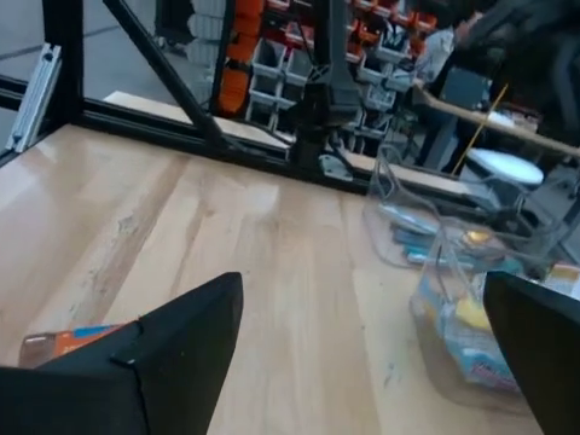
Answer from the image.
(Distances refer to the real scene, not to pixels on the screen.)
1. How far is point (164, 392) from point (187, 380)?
approx 0.8 cm
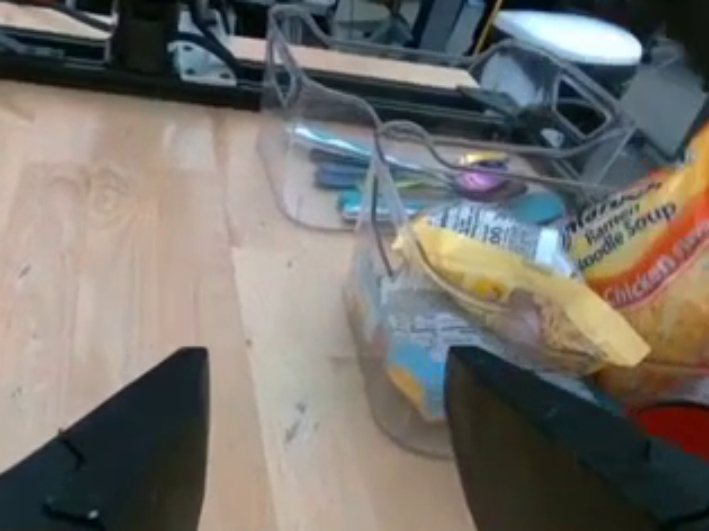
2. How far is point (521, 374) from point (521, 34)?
approx 212.1 cm
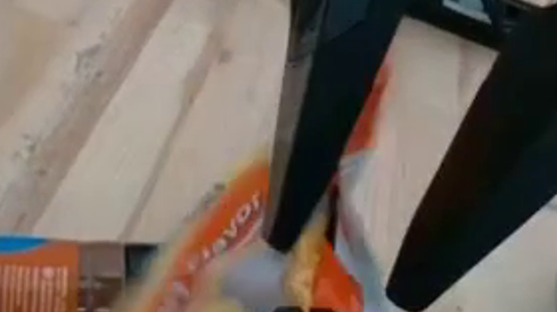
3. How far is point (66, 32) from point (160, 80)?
approx 7.2 cm
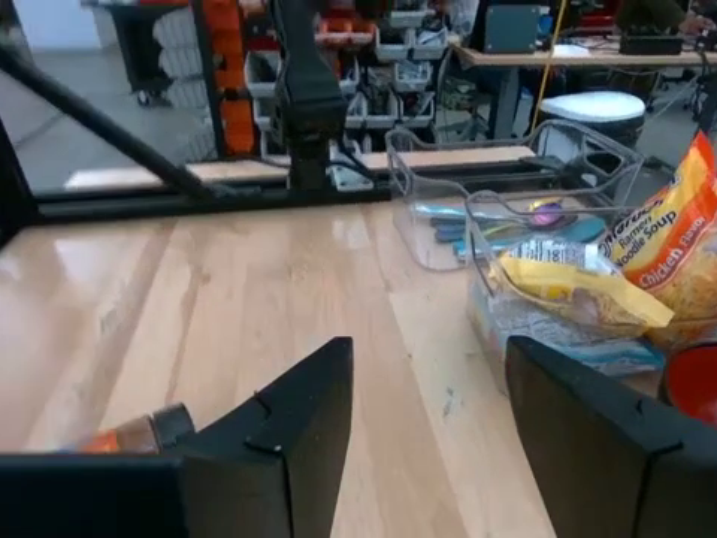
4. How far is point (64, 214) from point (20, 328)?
approx 21.0 cm
